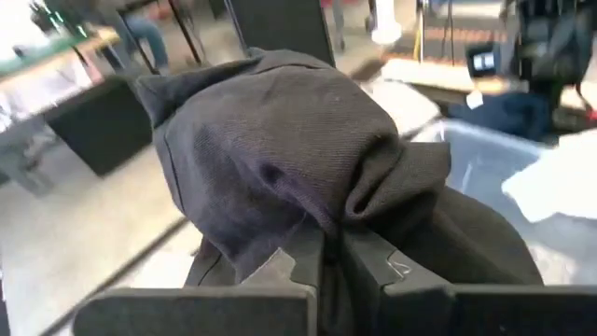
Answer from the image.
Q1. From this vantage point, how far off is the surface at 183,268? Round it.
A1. 0.47 meters

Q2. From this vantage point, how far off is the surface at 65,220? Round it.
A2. 2.16 meters

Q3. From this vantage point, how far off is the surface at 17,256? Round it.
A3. 2.01 meters

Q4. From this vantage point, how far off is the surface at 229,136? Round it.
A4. 0.10 meters

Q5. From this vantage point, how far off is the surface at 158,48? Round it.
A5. 3.22 meters

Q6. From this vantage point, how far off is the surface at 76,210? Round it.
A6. 2.22 meters

